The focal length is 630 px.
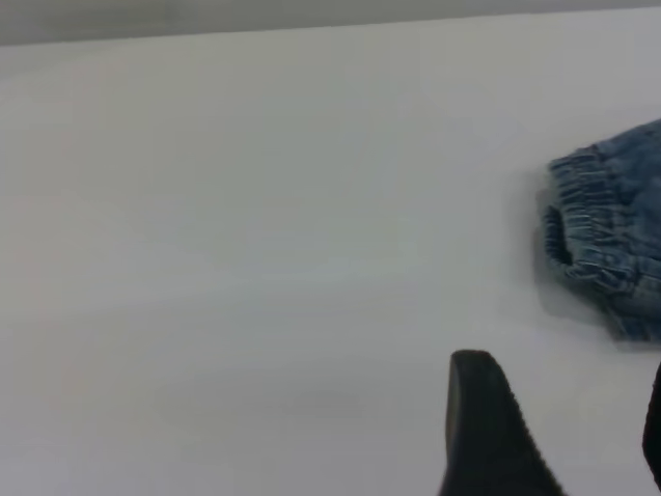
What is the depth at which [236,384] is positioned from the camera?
459 mm

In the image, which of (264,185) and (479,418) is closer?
(479,418)

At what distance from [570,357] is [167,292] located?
12.15 inches

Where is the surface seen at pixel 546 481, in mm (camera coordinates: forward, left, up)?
(81, -27, -30)

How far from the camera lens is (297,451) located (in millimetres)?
430

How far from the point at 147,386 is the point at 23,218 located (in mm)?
204

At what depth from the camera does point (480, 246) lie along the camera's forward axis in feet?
1.72

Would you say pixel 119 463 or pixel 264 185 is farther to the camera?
pixel 264 185

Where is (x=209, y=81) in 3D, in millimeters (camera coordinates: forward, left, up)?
(653, 123, 170)

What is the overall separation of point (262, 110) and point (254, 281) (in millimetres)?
201

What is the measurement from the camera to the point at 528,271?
1.656 ft

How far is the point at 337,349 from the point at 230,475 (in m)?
0.12

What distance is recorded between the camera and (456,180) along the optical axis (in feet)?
1.87

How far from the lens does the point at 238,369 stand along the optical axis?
1.529 ft

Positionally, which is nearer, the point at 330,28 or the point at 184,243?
the point at 184,243

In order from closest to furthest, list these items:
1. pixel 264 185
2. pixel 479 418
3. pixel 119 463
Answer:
1. pixel 479 418
2. pixel 119 463
3. pixel 264 185

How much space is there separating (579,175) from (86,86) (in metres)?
0.48

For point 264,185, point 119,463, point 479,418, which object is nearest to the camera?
point 479,418

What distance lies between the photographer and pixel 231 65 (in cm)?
66.7

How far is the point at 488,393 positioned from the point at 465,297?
15.78 inches

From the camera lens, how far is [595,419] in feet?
1.44

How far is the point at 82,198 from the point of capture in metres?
0.56

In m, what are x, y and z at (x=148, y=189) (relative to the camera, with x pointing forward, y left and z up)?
(0.569, 0.161, 0.052)
